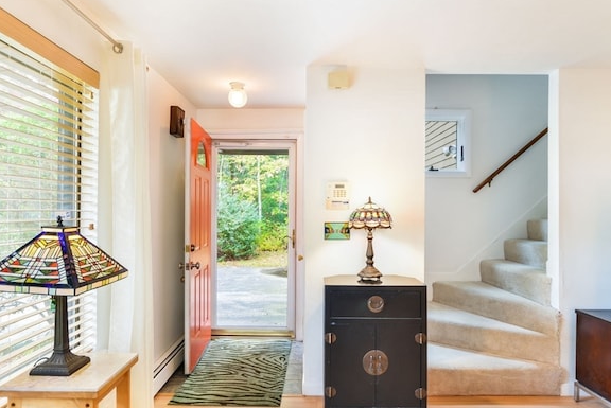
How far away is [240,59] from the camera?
8.46 feet

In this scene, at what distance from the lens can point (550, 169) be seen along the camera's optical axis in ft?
9.40

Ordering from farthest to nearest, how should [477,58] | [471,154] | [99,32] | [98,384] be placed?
[471,154] → [477,58] → [99,32] → [98,384]

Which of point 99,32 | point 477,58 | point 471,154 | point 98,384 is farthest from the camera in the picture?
point 471,154

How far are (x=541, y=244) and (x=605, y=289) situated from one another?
1.96 ft

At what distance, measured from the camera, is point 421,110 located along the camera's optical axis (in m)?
2.71

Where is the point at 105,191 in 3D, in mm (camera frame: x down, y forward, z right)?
(-69, 2020, -1076)

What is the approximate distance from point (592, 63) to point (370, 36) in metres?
1.65

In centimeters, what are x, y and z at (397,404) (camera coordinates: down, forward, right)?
(118, 227, 54)

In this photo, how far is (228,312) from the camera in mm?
4509

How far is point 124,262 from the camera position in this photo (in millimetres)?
2007

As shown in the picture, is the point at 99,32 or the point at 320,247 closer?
the point at 99,32

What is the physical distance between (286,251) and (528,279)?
2.24 meters

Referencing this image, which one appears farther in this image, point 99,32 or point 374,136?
point 374,136

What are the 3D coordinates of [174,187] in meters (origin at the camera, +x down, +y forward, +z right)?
(-0.15, 3.25, -1.13)

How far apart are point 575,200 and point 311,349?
7.06 ft

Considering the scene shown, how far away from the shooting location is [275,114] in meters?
3.89

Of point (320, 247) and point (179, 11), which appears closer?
point (179, 11)

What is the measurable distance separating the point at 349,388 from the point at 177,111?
241cm

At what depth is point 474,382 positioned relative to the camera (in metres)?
2.67

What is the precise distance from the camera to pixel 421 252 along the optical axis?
2709 mm

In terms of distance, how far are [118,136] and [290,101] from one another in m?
1.89

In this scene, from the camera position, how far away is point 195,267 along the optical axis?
3.16 m
